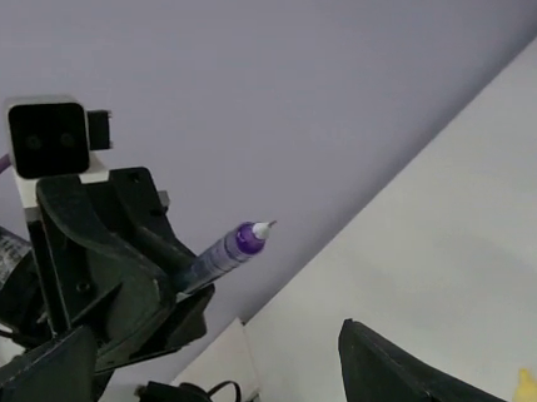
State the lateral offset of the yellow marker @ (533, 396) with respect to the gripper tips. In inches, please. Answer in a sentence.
To be in line with the yellow marker @ (533, 396), the fingertips should slide 8.5in to the right.
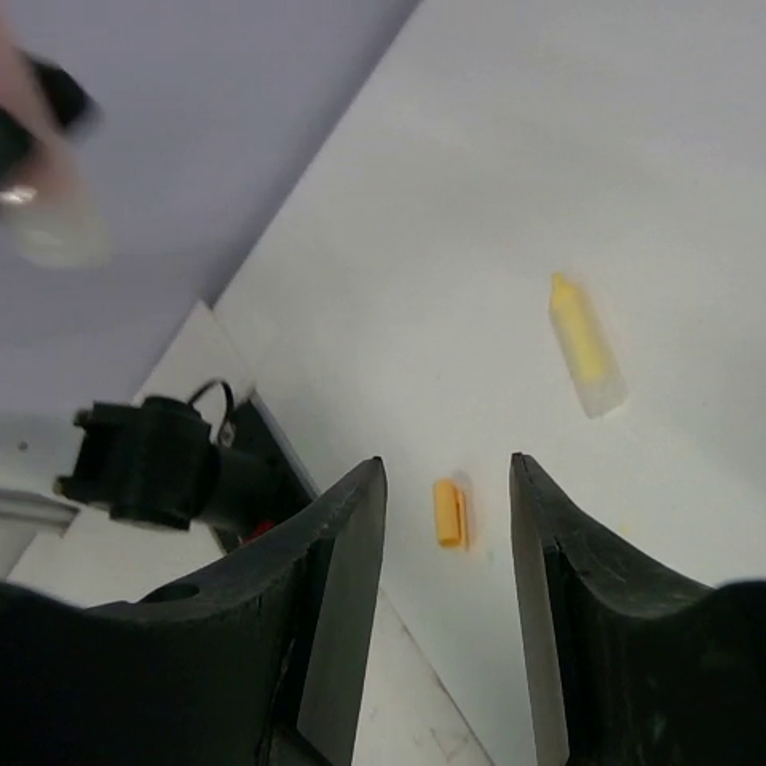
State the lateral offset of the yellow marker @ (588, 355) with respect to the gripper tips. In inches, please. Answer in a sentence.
To be in line with the yellow marker @ (588, 355), the fingertips should slide 2.9in to the right.
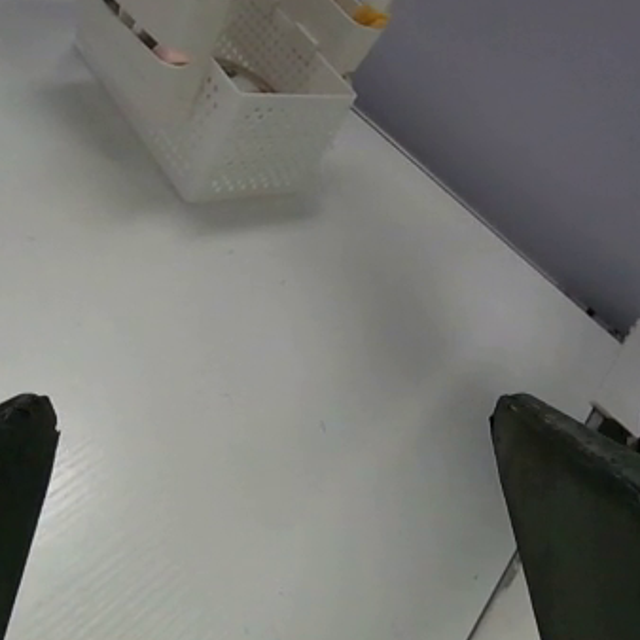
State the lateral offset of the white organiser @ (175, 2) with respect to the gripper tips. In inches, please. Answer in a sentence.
To be in line with the white organiser @ (175, 2), the fingertips should slide 2.8in to the left.
